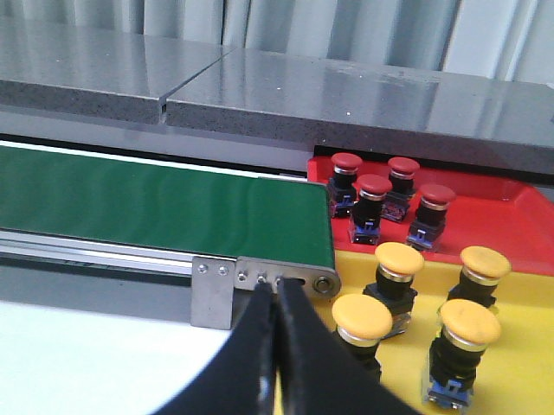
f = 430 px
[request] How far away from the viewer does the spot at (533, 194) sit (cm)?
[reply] 59.5 cm
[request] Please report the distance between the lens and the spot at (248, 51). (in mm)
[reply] 1103 mm
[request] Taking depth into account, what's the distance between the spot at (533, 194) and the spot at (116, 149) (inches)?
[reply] 23.9 in
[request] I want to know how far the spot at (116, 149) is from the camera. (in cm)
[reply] 65.7 cm
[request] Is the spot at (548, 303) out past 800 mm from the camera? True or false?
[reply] false
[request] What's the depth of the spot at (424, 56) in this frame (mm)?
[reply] 1150 mm
